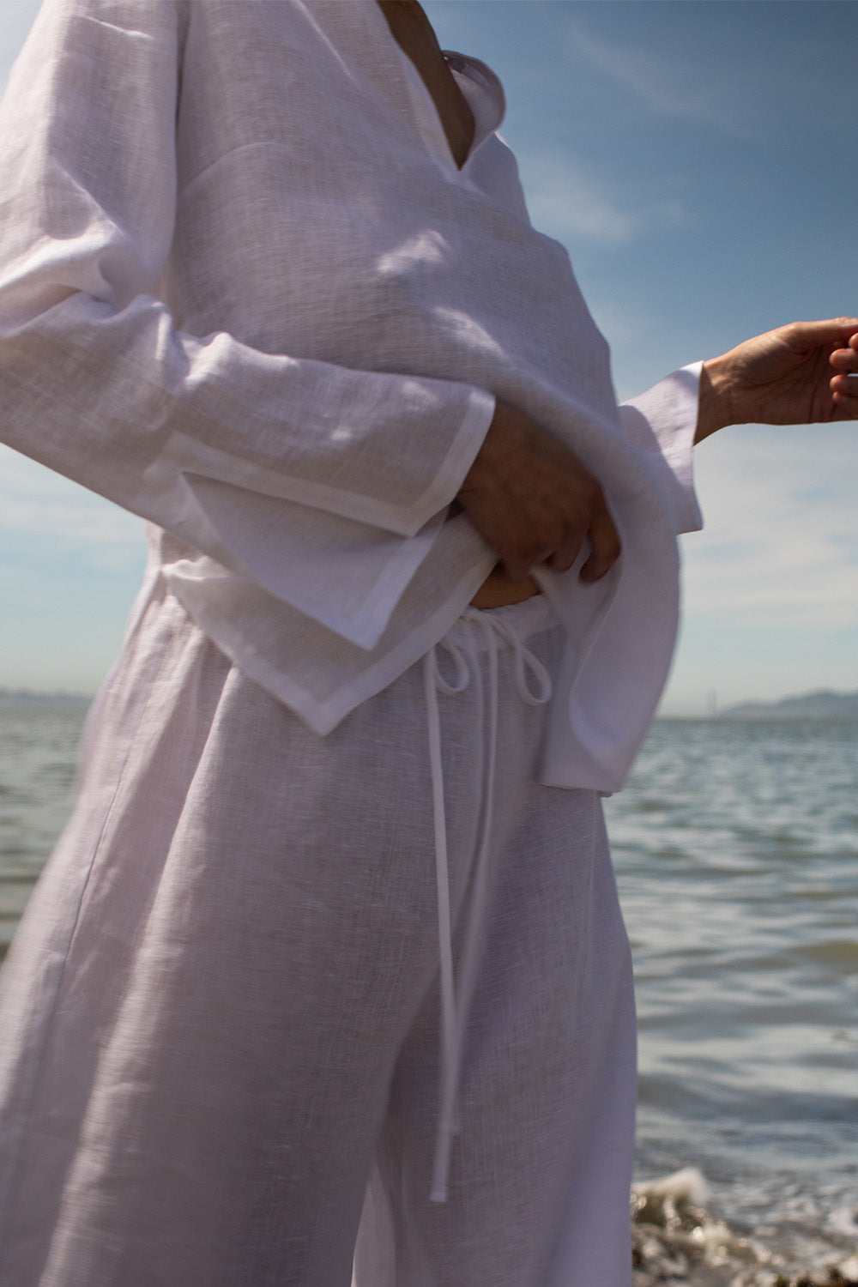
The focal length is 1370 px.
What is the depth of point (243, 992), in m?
0.808
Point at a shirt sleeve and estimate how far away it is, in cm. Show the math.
Pixel: (670, 437)
Endpoints: (661, 380), (685, 530)
Size in pixels = sqrt((685 - 661)^2 + (530 - 380)^2) = 152 px
Physical size ≈ 11.9 cm
Depth = focal length * physical size / size in pixels = 1370 * 11.9 / 152 = 107.3 cm
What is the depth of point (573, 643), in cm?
99.3
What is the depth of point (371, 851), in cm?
83.6
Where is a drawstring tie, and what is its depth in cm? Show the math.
Pixel: (480, 865)
Endpoints: (438, 1199), (485, 613)
Size in pixels = sqrt((485 - 438)^2 + (1199 - 613)^2) = 588 px
Physical size ≈ 38.5 cm
Depth = focal length * physical size / size in pixels = 1370 * 38.5 / 588 = 89.7 cm
